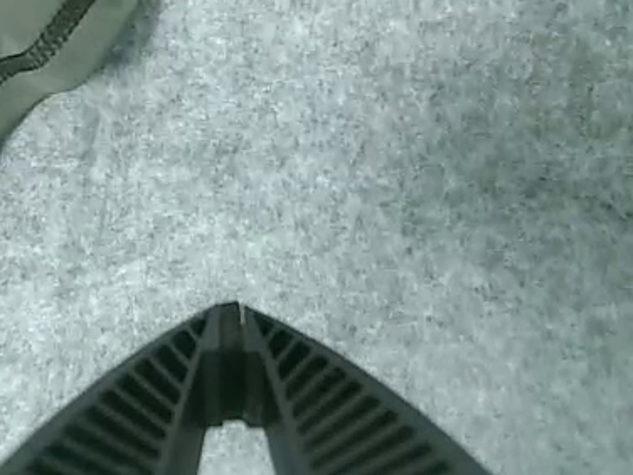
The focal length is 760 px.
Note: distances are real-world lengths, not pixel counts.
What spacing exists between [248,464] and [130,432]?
0.443 ft

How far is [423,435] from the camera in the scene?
0.320ft

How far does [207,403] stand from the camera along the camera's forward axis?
121 mm

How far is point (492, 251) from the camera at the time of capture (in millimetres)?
227

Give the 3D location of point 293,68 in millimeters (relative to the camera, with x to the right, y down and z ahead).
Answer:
(-7, -51, 227)

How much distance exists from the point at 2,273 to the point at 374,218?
0.116 meters

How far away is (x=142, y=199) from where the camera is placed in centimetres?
23.1

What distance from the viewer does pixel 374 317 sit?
22.8 centimetres

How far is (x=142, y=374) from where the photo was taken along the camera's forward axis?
0.375ft

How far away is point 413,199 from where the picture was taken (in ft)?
0.745

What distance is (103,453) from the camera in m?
0.096

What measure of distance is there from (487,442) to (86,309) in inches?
4.95

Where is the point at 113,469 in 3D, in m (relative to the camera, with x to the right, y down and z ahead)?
(-0.025, 0.028, 0.093)

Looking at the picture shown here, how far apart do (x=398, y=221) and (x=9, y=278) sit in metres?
0.121

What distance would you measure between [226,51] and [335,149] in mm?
45

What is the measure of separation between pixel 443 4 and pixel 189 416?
6.22 inches

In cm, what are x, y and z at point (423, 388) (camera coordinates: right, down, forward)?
(3.1, 4.4, 22.8)

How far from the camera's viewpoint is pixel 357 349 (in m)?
0.228
